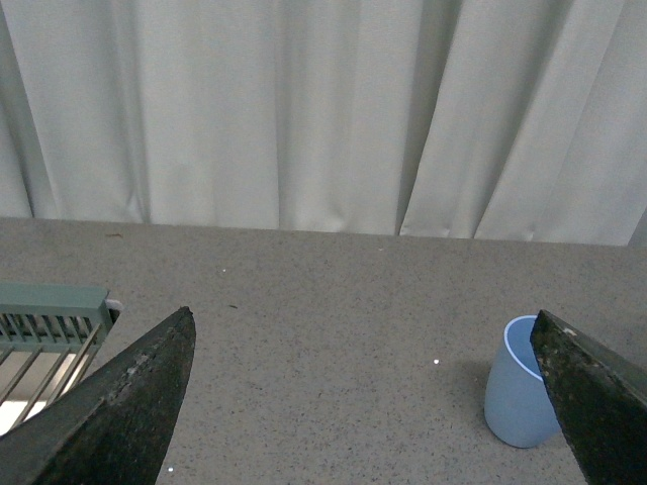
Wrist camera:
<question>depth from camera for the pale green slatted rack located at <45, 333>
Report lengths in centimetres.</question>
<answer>50.6 centimetres</answer>
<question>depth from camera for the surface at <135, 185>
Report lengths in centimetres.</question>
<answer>63.3 centimetres</answer>
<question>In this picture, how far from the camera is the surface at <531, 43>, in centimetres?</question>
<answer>51.6 centimetres</answer>
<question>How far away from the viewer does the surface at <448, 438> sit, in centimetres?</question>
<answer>37.6 centimetres</answer>
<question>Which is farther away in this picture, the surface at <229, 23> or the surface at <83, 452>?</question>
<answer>the surface at <229, 23></answer>
